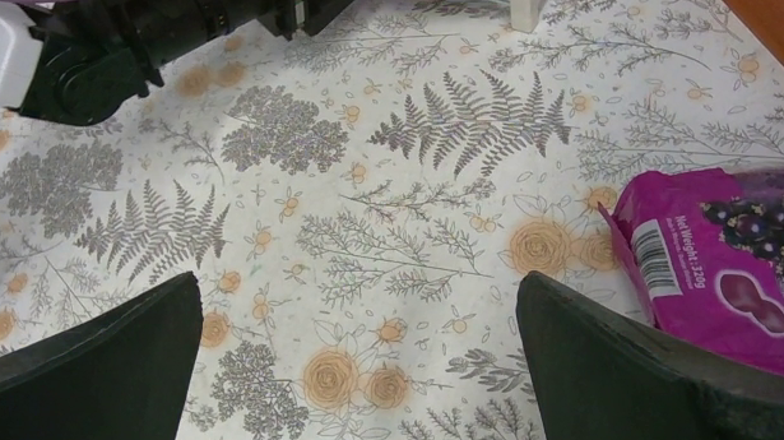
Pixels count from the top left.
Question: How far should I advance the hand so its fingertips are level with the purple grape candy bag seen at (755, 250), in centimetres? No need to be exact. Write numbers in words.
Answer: eight centimetres

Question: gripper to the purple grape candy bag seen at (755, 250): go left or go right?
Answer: right

